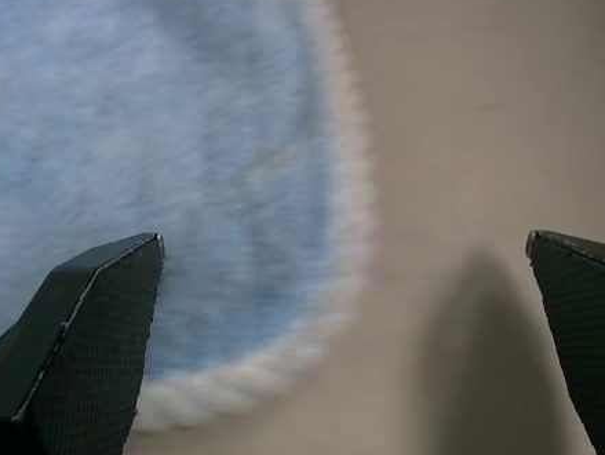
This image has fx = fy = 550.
**The spot at (146,270) or the spot at (319,84): which one is nearer the camera?**
The spot at (146,270).

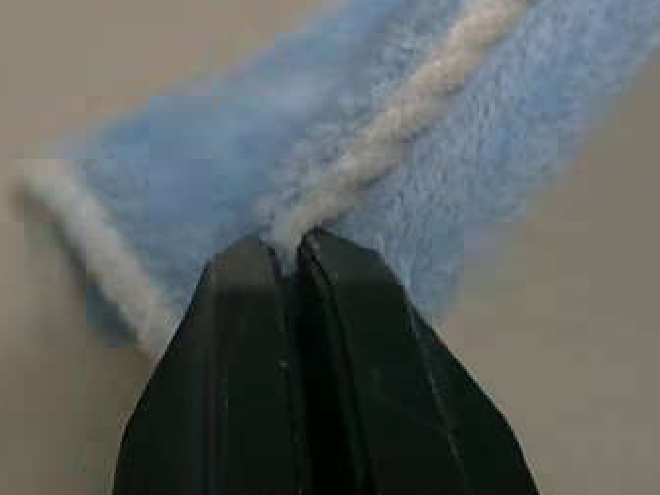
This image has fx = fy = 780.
**The spot at (480,421) or the spot at (413,107): which one is nearer the camera?**
The spot at (480,421).

